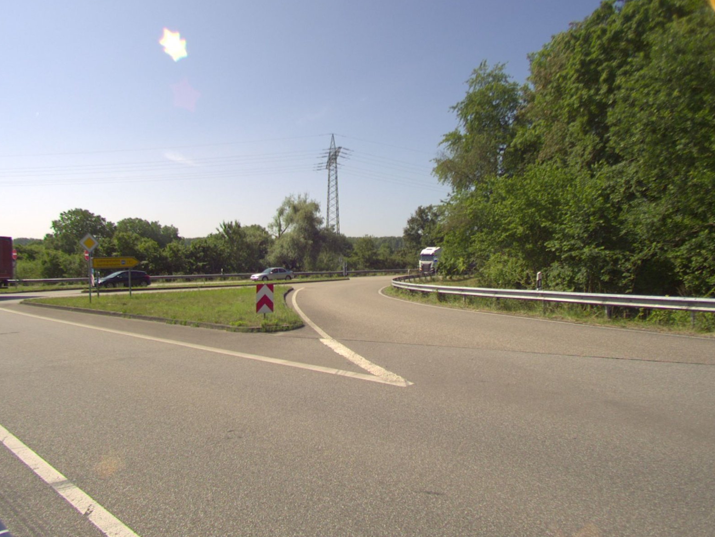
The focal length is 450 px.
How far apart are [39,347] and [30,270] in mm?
64434

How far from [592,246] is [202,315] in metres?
15.2

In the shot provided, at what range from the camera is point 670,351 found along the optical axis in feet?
28.1

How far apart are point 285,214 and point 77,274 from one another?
2836 centimetres

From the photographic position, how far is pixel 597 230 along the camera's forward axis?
19.2 m

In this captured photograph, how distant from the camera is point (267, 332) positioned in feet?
36.4

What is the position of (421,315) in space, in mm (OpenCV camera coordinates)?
(2061, 1484, 15021)

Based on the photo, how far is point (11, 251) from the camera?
27.0 metres

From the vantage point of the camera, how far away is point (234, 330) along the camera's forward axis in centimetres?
1101

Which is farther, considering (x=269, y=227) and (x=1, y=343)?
(x=269, y=227)

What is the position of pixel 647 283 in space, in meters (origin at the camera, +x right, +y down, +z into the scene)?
(11.52, 0.60, 19.05)

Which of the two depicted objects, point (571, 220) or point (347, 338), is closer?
point (347, 338)

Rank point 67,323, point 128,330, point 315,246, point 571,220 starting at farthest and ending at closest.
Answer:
point 315,246 → point 571,220 → point 67,323 → point 128,330

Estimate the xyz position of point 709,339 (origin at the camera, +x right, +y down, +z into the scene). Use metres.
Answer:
(6.98, 1.38, 9.61)

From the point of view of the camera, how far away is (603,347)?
8867 millimetres

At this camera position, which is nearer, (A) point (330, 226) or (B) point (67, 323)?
(B) point (67, 323)

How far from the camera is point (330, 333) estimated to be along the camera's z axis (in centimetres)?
1073

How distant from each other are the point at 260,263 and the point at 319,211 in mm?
13540

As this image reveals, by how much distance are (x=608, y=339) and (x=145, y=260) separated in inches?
2072

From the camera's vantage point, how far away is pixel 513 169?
37.1 m

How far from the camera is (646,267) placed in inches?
720

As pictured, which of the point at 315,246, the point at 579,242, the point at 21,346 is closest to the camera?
the point at 21,346

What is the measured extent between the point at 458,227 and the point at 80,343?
3334 cm
